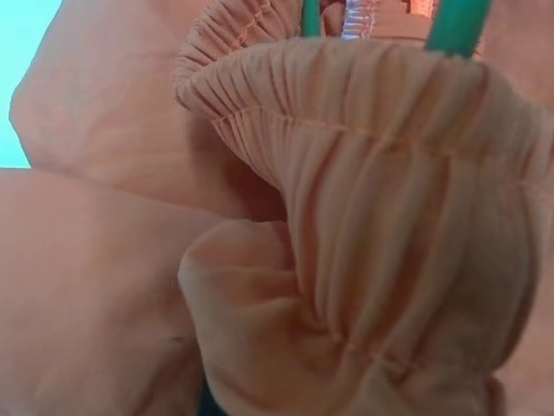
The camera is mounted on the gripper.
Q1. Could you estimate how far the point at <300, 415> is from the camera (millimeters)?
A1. 76

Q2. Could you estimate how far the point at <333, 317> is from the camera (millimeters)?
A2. 75

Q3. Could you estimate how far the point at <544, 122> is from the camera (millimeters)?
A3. 82

